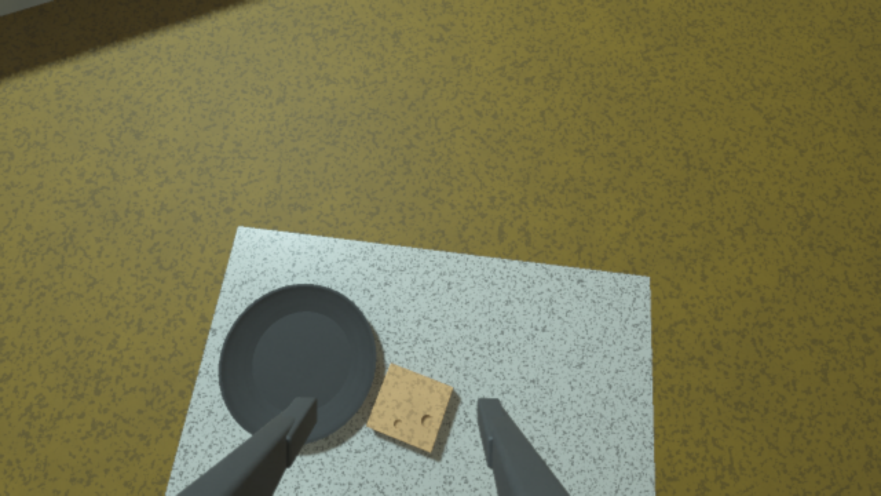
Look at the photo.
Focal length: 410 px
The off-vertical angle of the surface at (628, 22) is 90 degrees.
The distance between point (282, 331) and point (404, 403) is 138 millimeters.
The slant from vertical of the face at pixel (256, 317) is 63 degrees.
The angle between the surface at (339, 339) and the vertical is 89 degrees.
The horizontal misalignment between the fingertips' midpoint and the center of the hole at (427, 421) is 37 millimeters.
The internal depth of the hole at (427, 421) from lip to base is 4 millimeters.
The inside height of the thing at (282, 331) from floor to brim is 12 millimeters.
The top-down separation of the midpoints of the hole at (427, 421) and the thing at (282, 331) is 132 millimeters.
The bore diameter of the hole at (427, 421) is 11 millimeters.
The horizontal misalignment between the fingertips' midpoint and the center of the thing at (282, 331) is 114 millimeters.
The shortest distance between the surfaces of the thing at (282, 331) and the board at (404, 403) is 9 millimeters.
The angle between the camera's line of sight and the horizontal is 74 degrees.
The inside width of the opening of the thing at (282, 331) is 141 millimeters.
